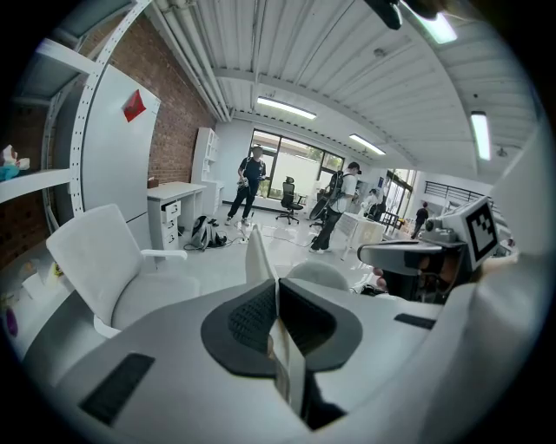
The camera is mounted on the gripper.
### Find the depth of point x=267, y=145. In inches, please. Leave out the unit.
145.6

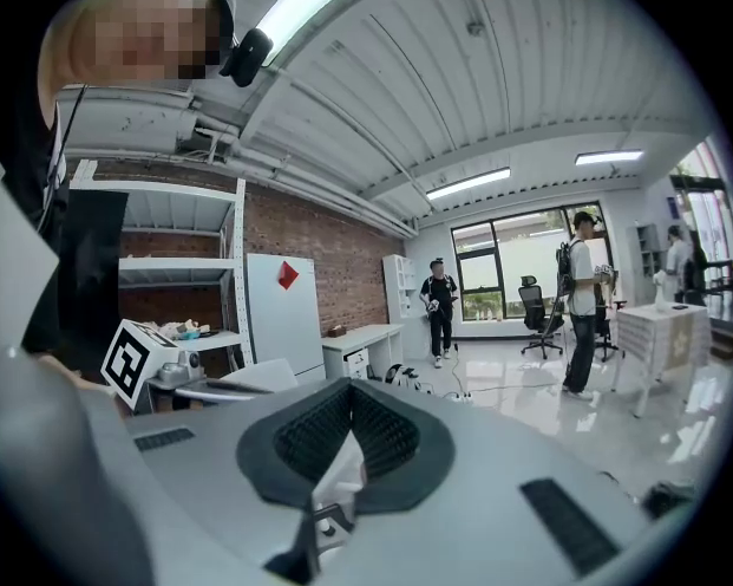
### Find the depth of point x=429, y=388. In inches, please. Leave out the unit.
71.8

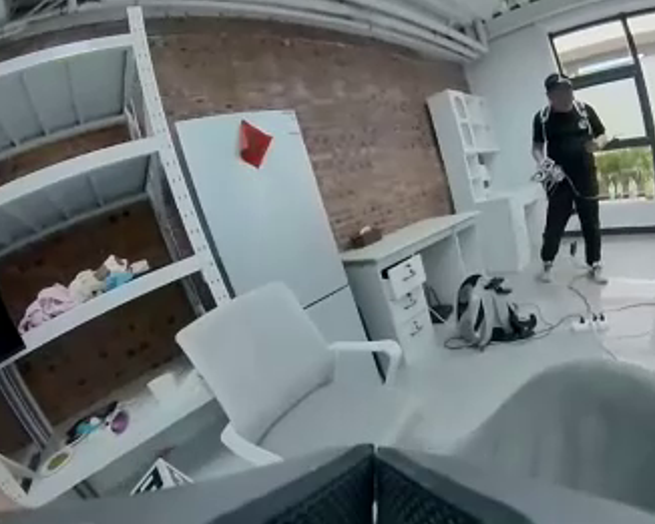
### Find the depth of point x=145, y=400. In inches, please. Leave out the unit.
38.8

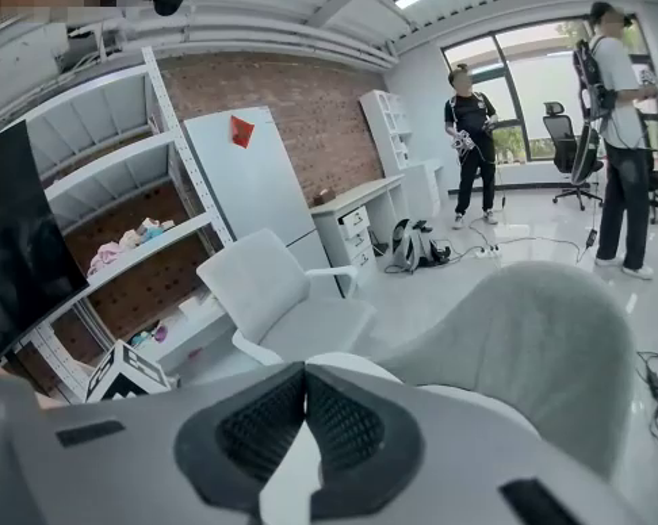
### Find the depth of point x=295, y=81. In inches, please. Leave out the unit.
66.8

